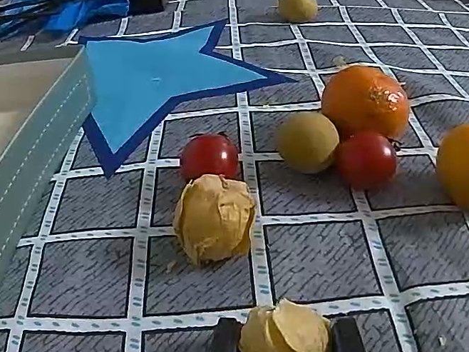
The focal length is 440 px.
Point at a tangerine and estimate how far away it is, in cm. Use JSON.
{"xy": [364, 98], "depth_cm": 17.4}
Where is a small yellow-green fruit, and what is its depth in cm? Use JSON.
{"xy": [308, 136], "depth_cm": 16.8}
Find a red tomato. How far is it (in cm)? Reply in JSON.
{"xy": [206, 153], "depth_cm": 16.1}
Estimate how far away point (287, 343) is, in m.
0.101
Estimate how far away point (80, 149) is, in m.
0.192
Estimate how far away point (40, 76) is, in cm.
20.4
